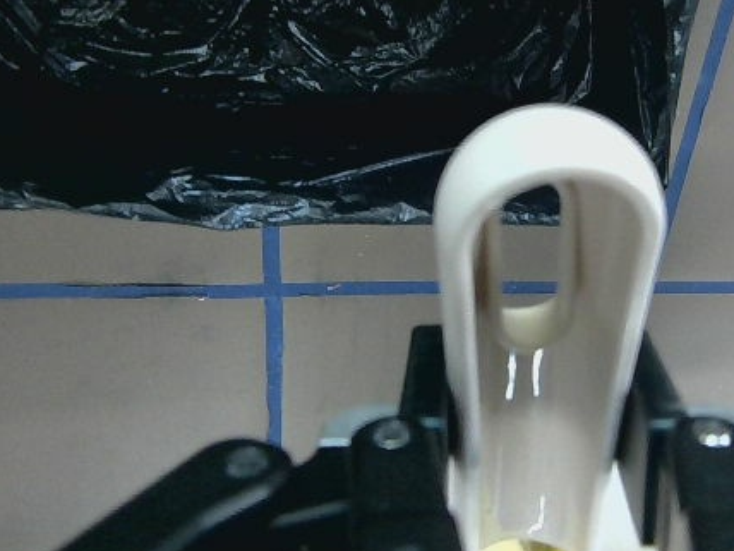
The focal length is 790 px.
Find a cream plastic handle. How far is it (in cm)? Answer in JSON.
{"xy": [539, 375], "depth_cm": 15.7}
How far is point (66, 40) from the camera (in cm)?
37.1
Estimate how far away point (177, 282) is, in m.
0.46
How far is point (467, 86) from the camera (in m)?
0.41
